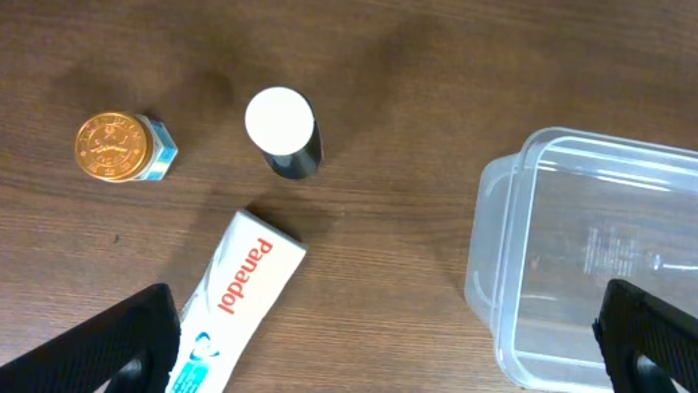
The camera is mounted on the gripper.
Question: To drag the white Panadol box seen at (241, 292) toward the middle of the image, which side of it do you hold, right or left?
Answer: right

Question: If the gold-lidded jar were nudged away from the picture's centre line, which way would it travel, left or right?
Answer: left

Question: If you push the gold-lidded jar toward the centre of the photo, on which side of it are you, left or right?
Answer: left

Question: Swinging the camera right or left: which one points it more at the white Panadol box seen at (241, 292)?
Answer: left

